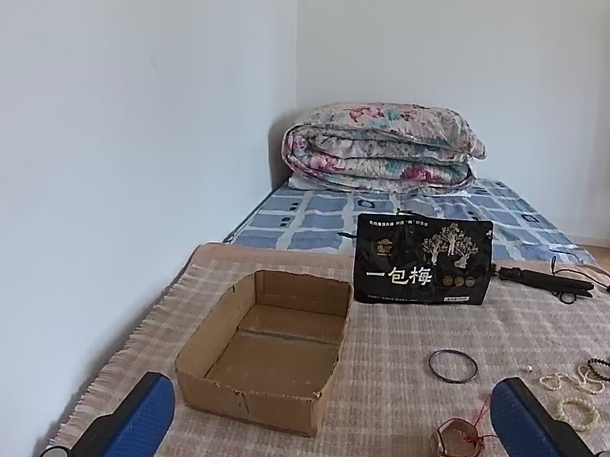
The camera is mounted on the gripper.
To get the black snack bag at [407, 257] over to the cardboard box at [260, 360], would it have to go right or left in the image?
left
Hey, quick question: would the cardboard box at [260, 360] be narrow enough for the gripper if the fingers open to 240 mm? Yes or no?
Yes.
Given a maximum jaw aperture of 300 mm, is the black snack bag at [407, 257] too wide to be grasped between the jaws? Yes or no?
No.
